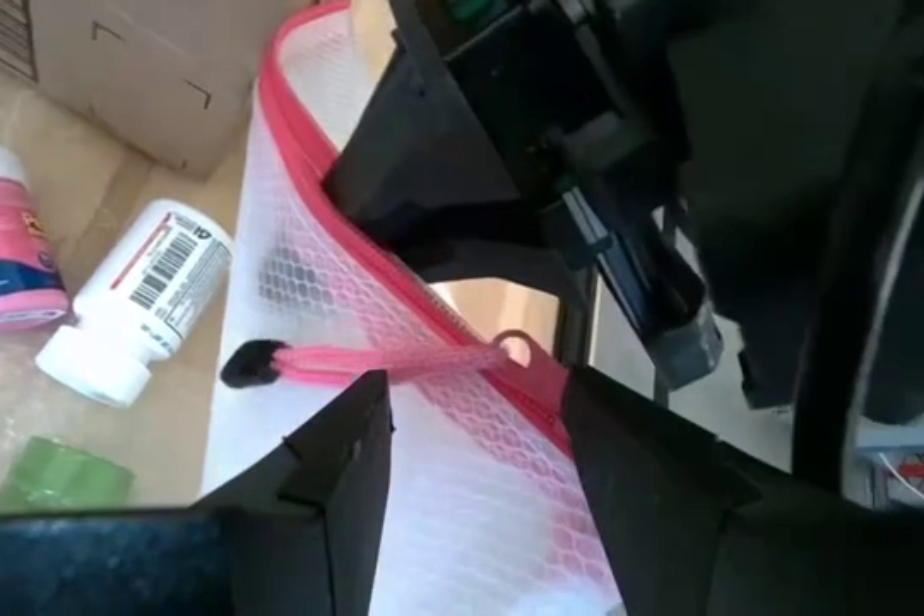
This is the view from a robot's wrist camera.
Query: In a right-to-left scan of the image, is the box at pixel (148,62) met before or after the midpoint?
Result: After.
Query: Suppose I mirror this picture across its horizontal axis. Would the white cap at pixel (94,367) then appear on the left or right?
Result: Left.
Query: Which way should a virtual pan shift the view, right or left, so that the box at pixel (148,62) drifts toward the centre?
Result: Left.
